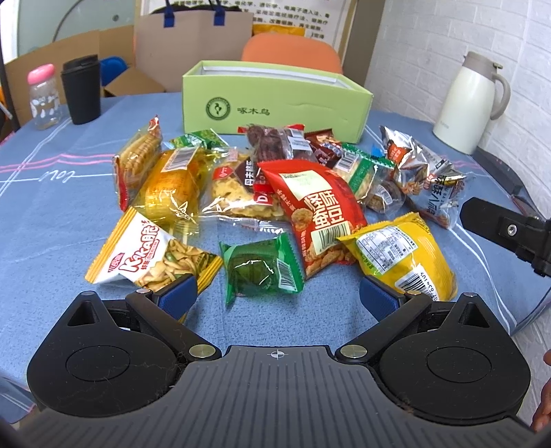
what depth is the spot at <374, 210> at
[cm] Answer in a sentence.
The depth of the spot at <374, 210> is 27.3 centimetres.
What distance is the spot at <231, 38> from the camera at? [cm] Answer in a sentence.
Measured from the camera, the spot at <231, 38> is 73.8 centimetres away.
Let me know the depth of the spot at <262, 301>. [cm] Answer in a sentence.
The spot at <262, 301> appears at a camera distance of 17.5 centimetres.
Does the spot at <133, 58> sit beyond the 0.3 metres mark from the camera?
yes
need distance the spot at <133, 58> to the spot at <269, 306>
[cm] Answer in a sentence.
The spot at <133, 58> and the spot at <269, 306> are 93.9 centimetres apart.
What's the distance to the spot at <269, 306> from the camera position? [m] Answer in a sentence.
The distance between the lens and the spot at <269, 306> is 0.173 metres.
